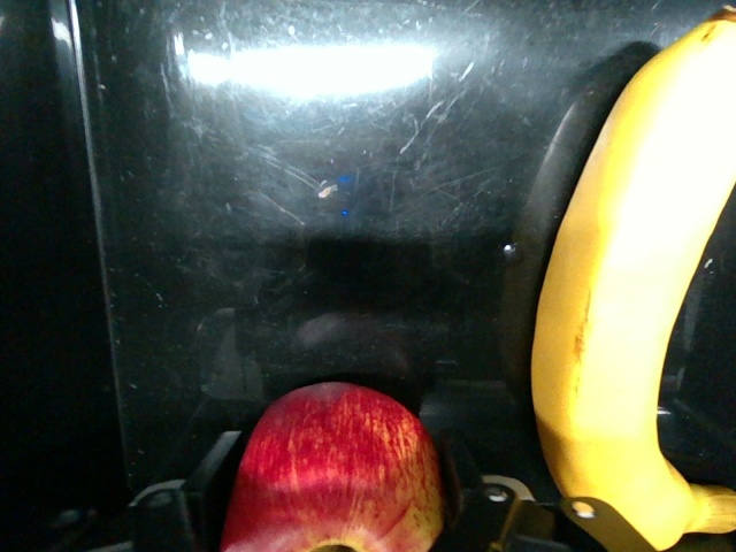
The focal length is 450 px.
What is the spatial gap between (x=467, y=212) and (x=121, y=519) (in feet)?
0.449

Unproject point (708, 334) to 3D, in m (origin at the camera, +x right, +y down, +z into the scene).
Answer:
(0.133, 0.021, 0.174)

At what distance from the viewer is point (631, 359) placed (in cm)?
13.4

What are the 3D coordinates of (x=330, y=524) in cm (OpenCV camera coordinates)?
(-1.0, 6.1, 11.1)

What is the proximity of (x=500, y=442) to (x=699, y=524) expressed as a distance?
8.1cm

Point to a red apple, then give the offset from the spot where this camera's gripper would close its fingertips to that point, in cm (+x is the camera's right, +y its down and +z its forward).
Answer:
(335, 466), offset (0.0, -1.2, -4.3)

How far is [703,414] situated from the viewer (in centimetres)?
18.4

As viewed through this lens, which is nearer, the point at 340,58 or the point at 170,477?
the point at 340,58

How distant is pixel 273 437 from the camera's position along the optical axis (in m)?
0.132

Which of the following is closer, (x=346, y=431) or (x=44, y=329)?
(x=346, y=431)

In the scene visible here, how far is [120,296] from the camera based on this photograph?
0.163m

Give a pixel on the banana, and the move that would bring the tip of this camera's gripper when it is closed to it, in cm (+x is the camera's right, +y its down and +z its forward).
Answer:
(615, 334), offset (8.3, -4.6, -3.2)

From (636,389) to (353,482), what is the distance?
0.091m

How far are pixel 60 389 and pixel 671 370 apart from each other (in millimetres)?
236

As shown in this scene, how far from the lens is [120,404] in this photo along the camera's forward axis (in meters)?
0.174

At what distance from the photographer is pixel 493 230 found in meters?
0.161

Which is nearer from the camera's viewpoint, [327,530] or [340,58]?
[327,530]

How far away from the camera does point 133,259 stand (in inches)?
6.27

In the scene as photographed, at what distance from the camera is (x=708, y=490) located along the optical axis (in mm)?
182
